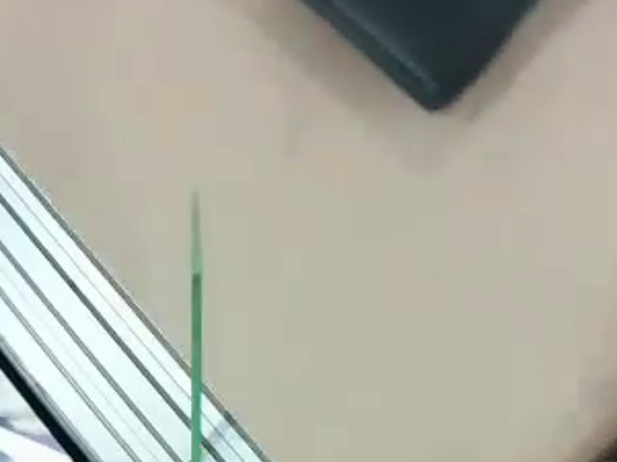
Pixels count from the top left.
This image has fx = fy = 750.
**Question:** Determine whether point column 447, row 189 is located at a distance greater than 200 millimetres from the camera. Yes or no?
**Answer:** yes

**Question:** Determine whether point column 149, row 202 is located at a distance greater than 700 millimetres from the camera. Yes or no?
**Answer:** no

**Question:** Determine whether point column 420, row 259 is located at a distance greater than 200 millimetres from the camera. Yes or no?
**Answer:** yes

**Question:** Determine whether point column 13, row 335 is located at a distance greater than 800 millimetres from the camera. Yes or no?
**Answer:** no

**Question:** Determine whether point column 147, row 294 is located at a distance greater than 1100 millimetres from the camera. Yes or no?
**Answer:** no

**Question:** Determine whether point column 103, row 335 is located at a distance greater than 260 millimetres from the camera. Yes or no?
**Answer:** yes

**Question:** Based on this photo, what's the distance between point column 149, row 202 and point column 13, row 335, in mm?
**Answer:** Estimated: 265 millimetres.

